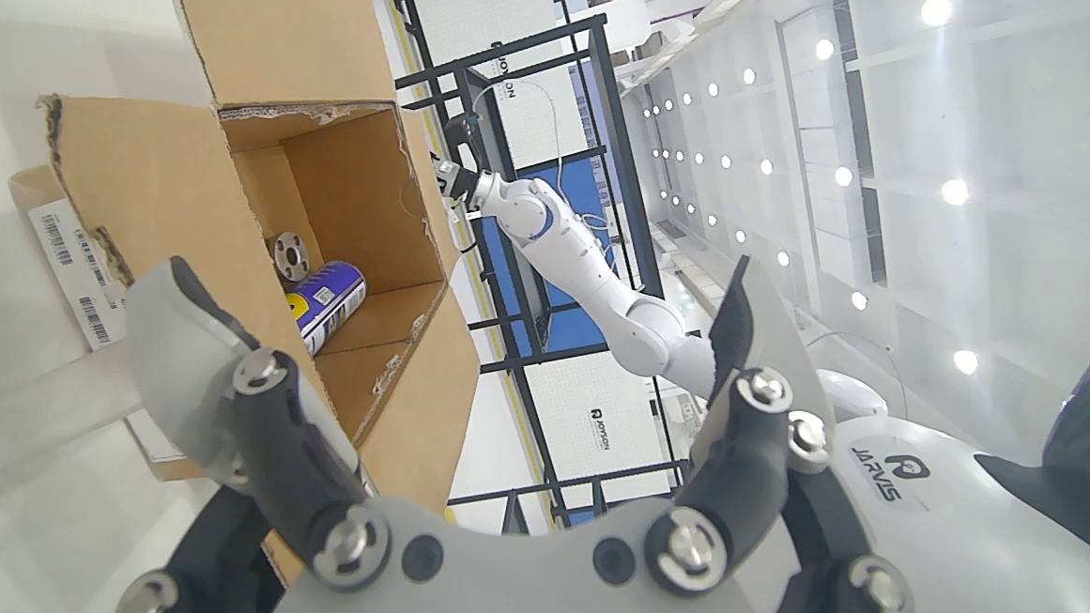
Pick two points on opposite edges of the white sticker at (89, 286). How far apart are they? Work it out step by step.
True size ≈ 9.1 cm
Endpoints: (49, 204), (116, 340)
Size in pixels = √((116 − 49)² + (340 − 204)²) = 152 px
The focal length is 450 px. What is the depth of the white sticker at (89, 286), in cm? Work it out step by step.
Distance from the camera = focal length × true size ÷ size in pixels = 450 × 9.1 ÷ 152 = 26.9 cm
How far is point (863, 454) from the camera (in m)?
0.417
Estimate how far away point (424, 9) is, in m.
3.108
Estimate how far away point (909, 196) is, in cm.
400.0
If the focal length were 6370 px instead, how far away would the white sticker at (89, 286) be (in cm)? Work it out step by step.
Distance from the camera = focal length × true size ÷ size in pixels = 6370 × 9.1 ÷ 152 = 381.4 cm
